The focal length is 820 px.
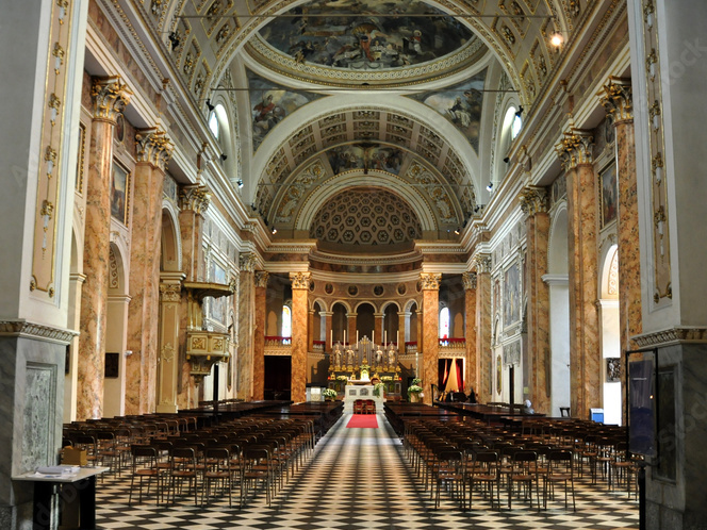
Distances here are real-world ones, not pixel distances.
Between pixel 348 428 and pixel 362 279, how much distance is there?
21.2 metres

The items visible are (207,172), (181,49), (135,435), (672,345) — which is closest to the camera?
(672,345)

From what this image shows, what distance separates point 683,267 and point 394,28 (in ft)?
91.0

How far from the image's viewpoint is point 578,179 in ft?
68.0

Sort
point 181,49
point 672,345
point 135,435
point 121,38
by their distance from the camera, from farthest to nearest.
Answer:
point 181,49 → point 121,38 → point 135,435 → point 672,345

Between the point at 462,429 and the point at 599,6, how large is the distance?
9.21 m

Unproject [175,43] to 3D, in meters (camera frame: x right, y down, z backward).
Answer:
(-4.84, -6.03, -22.21)

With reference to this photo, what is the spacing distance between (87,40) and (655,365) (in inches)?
487

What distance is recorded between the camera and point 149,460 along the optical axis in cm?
1565

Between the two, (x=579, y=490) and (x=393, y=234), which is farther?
(x=393, y=234)

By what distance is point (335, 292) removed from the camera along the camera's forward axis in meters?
49.6

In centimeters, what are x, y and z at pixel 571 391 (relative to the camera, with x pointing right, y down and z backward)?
(550, 318, -2078)

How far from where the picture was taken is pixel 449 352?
4577 centimetres

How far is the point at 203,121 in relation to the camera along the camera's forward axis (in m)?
26.7

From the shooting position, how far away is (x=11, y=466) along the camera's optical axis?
7.68m

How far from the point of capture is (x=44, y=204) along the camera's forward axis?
8546mm

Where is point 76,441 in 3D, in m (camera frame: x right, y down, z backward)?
(-4.00, 2.54, -11.88)

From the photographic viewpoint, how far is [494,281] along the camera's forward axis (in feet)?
123

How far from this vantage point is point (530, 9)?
23.0 metres

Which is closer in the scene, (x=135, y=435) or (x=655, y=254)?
(x=655, y=254)

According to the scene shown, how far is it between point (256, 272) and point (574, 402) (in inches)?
1003

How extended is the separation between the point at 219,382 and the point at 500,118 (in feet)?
52.2

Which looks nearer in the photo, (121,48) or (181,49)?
(121,48)
